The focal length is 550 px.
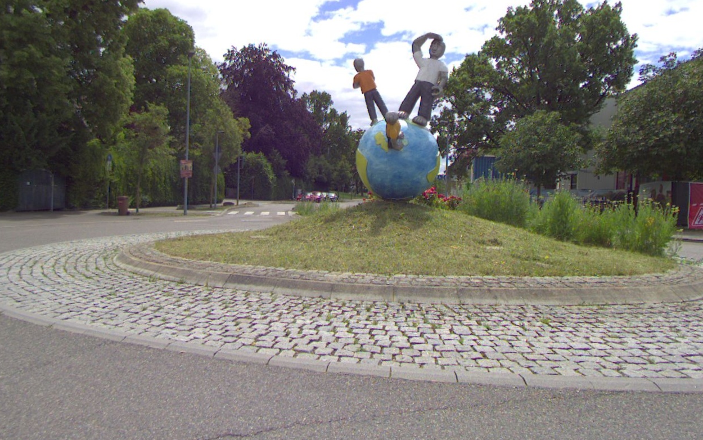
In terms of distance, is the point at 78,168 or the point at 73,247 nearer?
the point at 73,247

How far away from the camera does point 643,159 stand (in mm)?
26836

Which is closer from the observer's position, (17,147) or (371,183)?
(371,183)

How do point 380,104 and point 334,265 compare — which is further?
point 380,104

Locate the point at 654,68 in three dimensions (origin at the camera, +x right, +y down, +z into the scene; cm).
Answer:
(1373, -669, 2682)

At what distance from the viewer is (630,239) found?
39.4 ft

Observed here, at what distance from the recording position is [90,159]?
29642 mm

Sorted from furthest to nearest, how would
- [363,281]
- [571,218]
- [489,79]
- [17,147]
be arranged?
[489,79] → [17,147] → [571,218] → [363,281]

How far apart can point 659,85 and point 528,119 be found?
935cm

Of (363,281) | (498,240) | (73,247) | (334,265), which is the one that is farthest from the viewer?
(73,247)

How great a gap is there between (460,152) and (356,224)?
128ft

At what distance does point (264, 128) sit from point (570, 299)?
224ft

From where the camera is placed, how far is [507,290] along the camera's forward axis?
23.2ft

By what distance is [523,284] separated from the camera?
283 inches

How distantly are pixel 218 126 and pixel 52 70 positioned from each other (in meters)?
15.0

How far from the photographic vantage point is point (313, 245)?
9.40 metres

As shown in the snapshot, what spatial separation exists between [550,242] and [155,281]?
7005mm

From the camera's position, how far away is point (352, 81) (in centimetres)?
1269

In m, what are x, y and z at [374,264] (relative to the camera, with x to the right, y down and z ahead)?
(0.29, 0.58, 7.78)

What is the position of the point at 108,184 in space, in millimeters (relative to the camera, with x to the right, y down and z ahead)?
(-14743, -2024, 32147)

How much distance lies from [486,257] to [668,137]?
68.3 feet

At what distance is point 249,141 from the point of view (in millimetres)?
71670

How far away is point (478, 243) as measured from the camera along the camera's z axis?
970 centimetres
